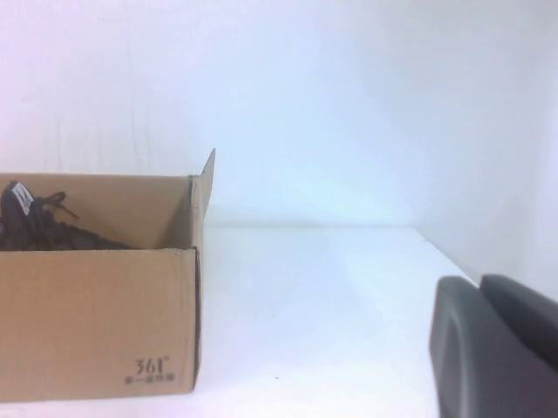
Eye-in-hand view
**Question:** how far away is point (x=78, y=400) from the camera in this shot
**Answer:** Around 0.397 meters

